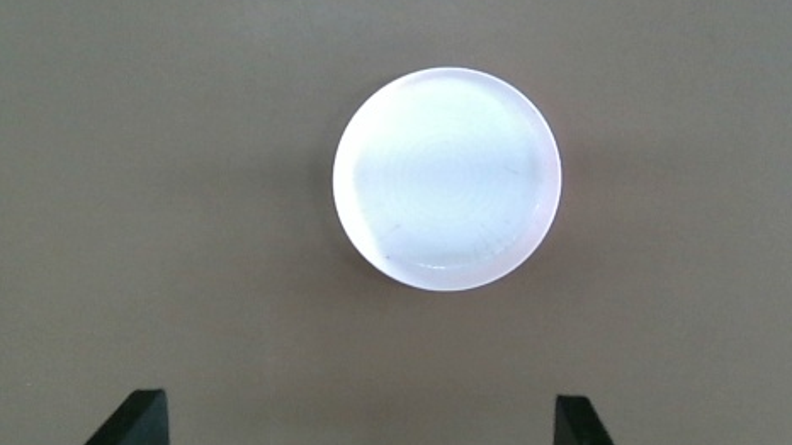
The lateral offset of the plate near [446, 160] from the gripper fingertips is 4.4cm right.
The axial distance from the jaws to the plate near [446, 160] is 38.6cm.
Per the wrist feed, pointing the jaws at the plate near [446, 160] needs a move up.
